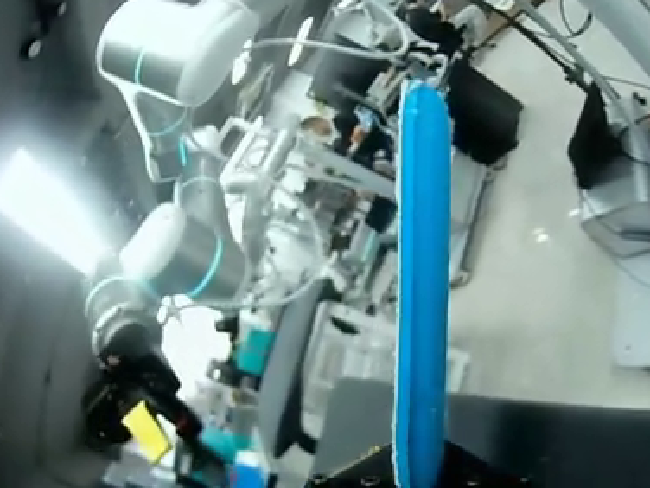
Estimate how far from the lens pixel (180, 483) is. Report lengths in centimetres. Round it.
155
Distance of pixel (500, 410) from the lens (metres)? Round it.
0.25
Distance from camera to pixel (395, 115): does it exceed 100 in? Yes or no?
No.
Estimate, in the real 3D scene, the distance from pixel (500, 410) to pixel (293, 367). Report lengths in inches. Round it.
45
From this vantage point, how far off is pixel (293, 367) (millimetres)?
1319
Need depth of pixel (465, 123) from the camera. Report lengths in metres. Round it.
1.90
